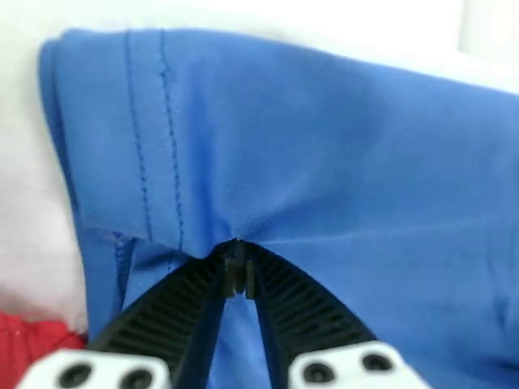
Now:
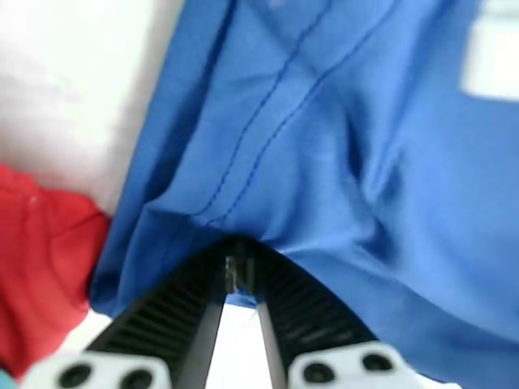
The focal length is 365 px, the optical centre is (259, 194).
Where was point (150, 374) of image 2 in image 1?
on the gripper
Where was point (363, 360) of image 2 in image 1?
on the gripper
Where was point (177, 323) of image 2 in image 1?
on the gripper
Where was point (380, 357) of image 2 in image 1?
on the gripper
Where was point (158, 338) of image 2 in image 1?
on the gripper
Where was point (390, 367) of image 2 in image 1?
on the gripper
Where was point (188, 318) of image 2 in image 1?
on the gripper
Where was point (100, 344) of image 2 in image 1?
on the gripper
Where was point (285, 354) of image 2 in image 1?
on the gripper
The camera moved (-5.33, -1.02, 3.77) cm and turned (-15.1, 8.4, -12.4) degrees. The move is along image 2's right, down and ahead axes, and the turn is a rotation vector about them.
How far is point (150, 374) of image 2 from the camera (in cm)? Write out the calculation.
Same point in image 1: it moves with the camera, so can't triangulate
Depth by eye ≈ 7.2 cm
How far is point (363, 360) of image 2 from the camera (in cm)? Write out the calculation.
Same point in image 1: it moves with the camera, so can't triangulate
Depth by eye ≈ 7.5 cm
